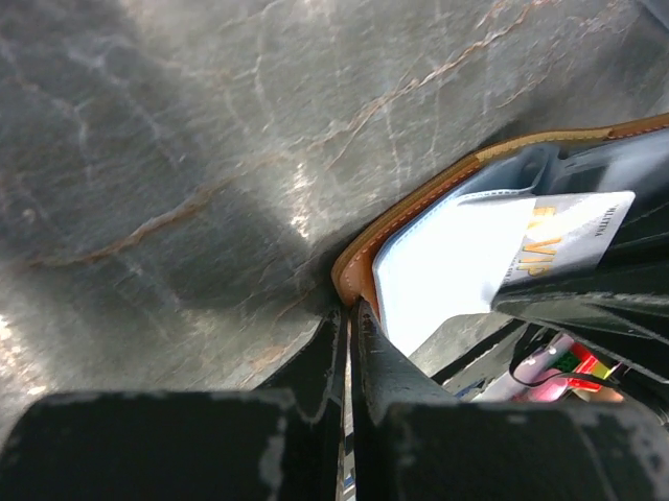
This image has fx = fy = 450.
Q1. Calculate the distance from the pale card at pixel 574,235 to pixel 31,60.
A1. 154 mm

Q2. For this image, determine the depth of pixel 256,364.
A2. 142 mm

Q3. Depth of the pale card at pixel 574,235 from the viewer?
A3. 152 mm

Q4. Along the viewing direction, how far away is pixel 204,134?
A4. 79 mm

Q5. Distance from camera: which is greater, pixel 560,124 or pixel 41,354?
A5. pixel 560,124

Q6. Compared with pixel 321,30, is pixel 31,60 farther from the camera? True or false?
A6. false

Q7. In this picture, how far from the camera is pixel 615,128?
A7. 141 mm

